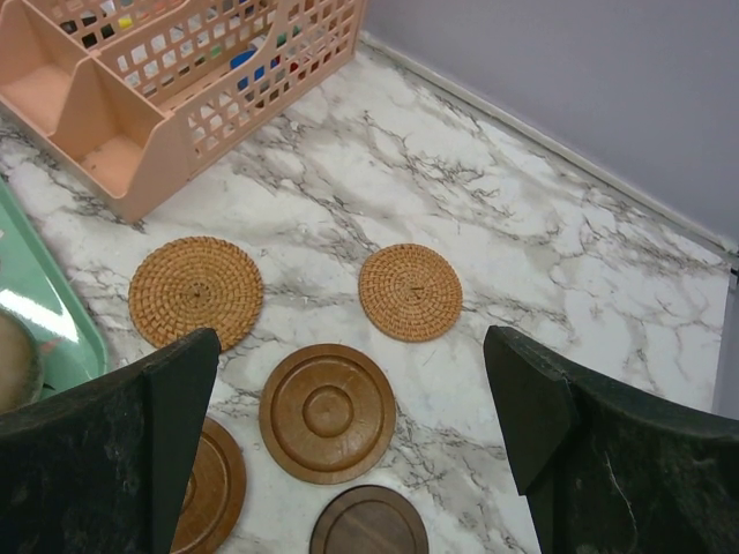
Which is the more faraway one, the point at [722, 307] or the point at [102, 293]? Use a full sentence.
Answer:
Of the pair the point at [722, 307] and the point at [102, 293], the one farther out is the point at [722, 307].
Give me the depth of the point at [367, 282]. Use a full sentence.
Answer:
From the lens, the point at [367, 282] is about 16.5 inches away.
From where the camera stands, is the point at [146, 73] or the point at [30, 375] closer? Use a full sentence.
Answer:
Of the point at [146, 73] and the point at [30, 375], the one in front from the camera's view is the point at [30, 375].
How far is the point at [65, 125] from where the picture was taken? Use a full sentence.
Answer:
In this image, the depth of the point at [65, 125] is roughly 14.5 inches.
Distance from the point at [65, 125] to the point at [146, 73]? Reply in plain English.
Answer:
Straight-line distance, the point at [146, 73] to the point at [65, 125]: 3.7 inches.
Tell me how far into the scene the point at [509, 491] sits, measured from the camera. Use a full sentence.
Answer:
In this image, the depth of the point at [509, 491] is roughly 14.8 inches.
